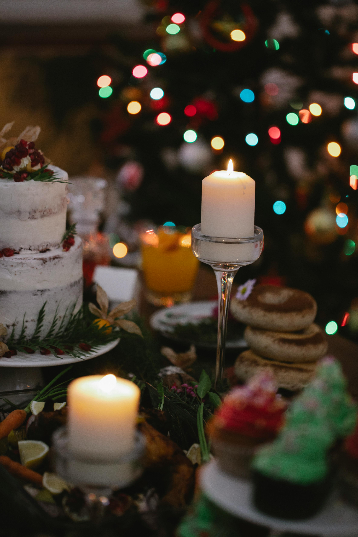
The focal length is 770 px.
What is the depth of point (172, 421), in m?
0.777
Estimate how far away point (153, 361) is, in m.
0.953
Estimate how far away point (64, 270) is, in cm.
90.3
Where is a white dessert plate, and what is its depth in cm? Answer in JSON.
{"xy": [188, 316], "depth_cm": 114.4}
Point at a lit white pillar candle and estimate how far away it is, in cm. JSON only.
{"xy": [102, 415], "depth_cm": 58.9}
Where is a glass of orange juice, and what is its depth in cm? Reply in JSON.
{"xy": [168, 265], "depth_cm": 124.3}
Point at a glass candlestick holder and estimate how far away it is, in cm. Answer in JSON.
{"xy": [225, 274], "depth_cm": 84.2}
